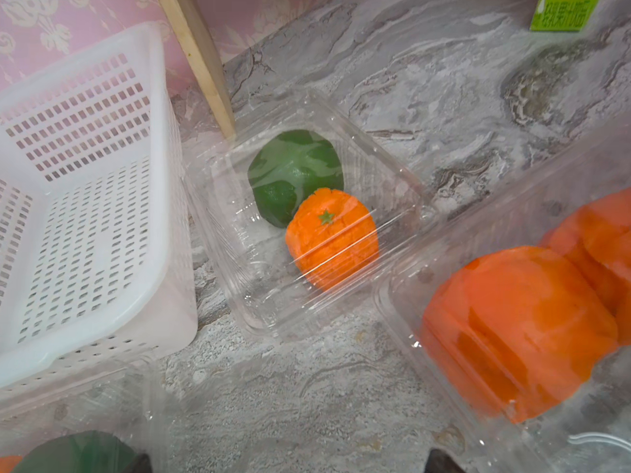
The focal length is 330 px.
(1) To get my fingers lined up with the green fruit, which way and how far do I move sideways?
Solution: Right by 0.3 centimeters.
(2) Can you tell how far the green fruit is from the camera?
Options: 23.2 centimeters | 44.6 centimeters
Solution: 23.2 centimeters
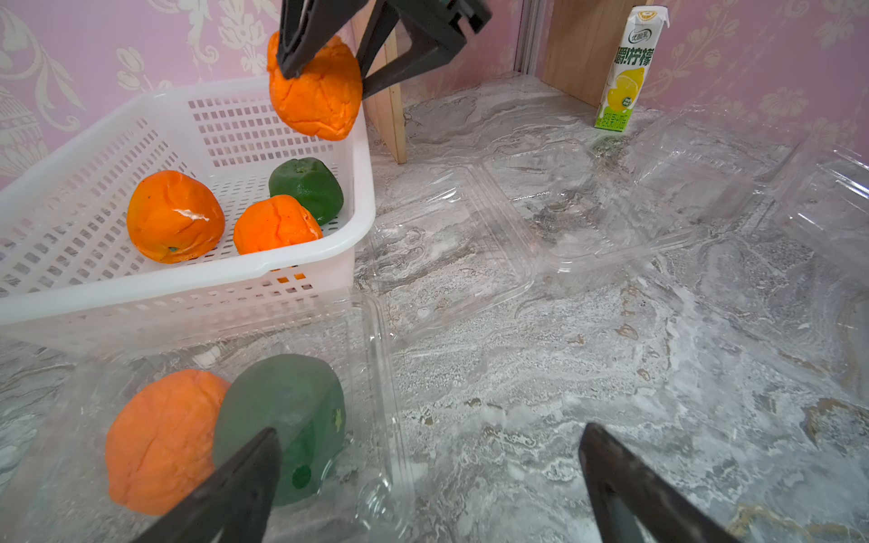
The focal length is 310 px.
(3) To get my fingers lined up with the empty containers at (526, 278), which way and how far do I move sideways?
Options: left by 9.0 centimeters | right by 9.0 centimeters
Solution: right by 9.0 centimeters
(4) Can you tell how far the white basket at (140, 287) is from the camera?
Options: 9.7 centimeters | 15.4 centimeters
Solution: 15.4 centimeters
